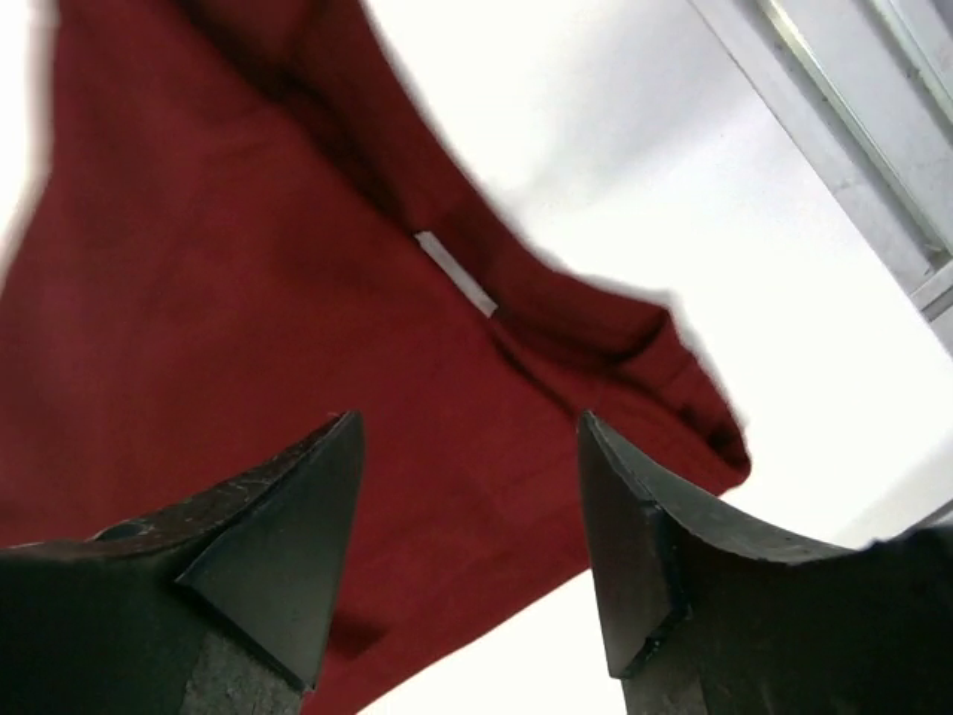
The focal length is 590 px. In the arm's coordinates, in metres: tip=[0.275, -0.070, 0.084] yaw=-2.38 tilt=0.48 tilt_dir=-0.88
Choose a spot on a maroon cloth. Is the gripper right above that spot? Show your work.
Maroon cloth: pixel (224, 286)
Where the gripper would land: (468, 319)
Offset right in the picture ≈ -0.089 m
Offset up in the picture ≈ 0.015 m
Picture right, in the arm's axes = (cos(yaw), sin(yaw)) = (cos(-2.38), sin(-2.38)) = (-0.724, -0.690)
Picture up, in the arm's axes = (-sin(yaw), cos(yaw)) = (0.690, -0.724)
Move = offset right · picture right + offset up · picture up = -0.089 · (-0.724, -0.690) + 0.015 · (0.690, -0.724) = (0.075, 0.051) m
Target = tip + move = (0.275, -0.070) + (0.075, 0.051) = (0.350, -0.019) m
Distance to move = √(0.075² + 0.051²) = 0.091 m
Lined up (within 0.02 m)? 0.091 ≥ 0.02, so no
